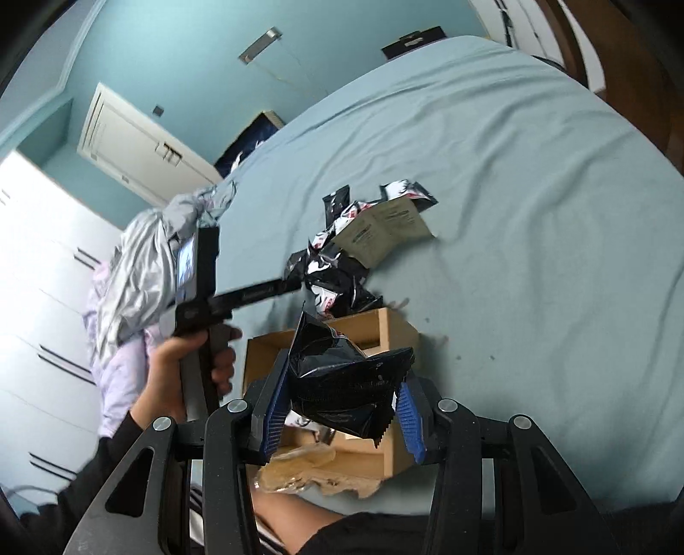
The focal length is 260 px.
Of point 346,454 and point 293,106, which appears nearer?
point 346,454

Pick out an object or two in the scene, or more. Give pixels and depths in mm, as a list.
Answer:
- open cardboard box [397, 337]: 201 mm
- bed [534, 214]: 210 mm
- crumpled black snack packet [348, 385]: 107 mm
- tan paper sachet [385, 227]: 279 mm

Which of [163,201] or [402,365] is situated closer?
[402,365]

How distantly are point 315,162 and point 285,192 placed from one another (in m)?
0.098

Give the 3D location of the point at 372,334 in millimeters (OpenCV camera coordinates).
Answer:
(28, 41, 244)

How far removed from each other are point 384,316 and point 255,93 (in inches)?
79.91

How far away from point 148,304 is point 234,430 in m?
0.827

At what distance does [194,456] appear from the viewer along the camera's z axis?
0.202 ft

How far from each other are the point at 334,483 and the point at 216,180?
2.656 metres

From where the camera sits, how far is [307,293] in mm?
370

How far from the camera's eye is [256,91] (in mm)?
1437

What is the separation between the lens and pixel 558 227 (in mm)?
189

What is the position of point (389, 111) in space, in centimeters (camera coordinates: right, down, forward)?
(10.3, -38.9, 47.3)

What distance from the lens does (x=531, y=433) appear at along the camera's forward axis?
0.056 meters

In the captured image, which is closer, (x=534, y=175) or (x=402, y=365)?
(x=402, y=365)

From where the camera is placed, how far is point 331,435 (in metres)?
0.257

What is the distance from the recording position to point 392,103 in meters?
0.484

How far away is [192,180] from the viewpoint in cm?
217.3
